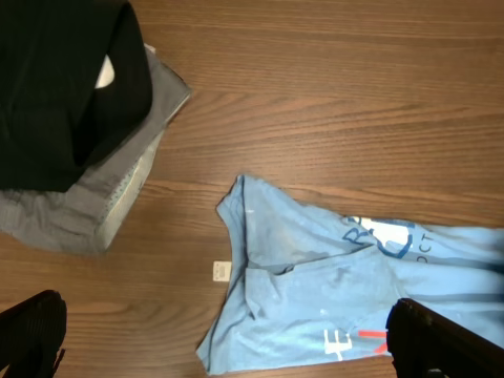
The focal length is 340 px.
- gripper has to go left to reach the blue cloth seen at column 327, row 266?
= nope
- What is the lateral distance, with direction, from the gripper tips to the white label seen at column 222, row 266 in inches?
= 0.4 left
- How far away along the pointing direction is the blue cloth from the gripper fingertips in inches?
= 10.7
